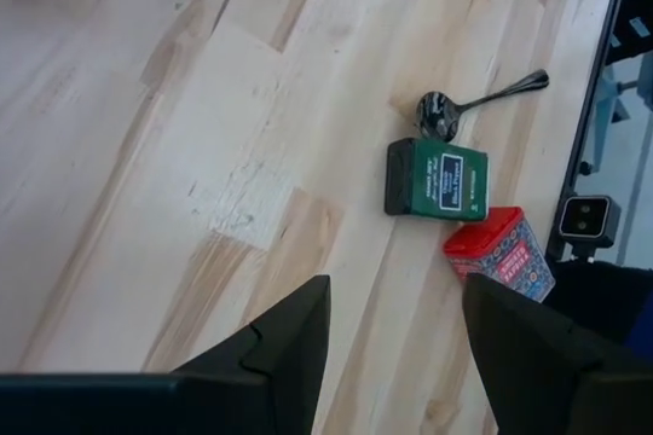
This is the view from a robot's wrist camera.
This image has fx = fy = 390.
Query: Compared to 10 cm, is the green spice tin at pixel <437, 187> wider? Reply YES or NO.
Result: NO
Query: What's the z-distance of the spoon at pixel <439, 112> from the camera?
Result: roughly 31.6 cm
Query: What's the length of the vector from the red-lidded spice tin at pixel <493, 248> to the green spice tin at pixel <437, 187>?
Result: roughly 6.6 cm
